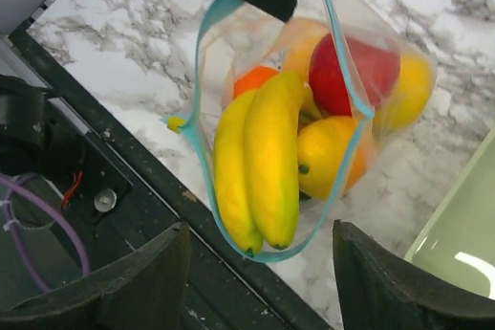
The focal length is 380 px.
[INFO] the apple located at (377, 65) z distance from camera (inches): 11.2
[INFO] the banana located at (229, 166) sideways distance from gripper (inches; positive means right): -1.0
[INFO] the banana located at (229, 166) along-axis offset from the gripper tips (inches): 3.6
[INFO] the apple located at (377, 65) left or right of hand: right
